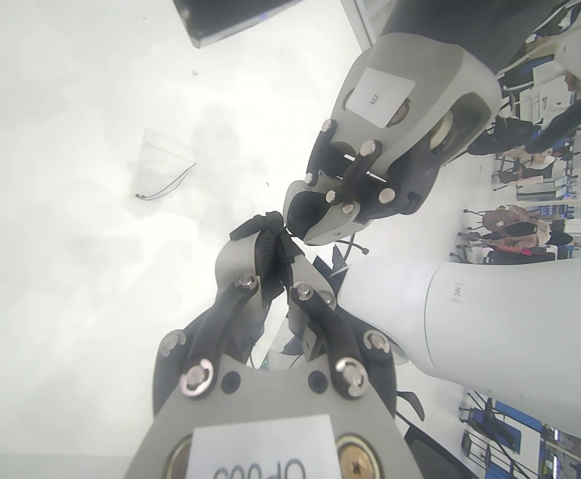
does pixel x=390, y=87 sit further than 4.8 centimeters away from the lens Yep
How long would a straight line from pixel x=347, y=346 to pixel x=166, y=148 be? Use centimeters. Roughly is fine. 35 centimeters
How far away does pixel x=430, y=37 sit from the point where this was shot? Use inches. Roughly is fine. 4 inches
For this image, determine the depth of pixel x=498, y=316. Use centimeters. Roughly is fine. 29 centimeters
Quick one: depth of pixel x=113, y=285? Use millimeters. 276 millimeters
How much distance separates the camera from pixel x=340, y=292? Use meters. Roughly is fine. 0.53 meters
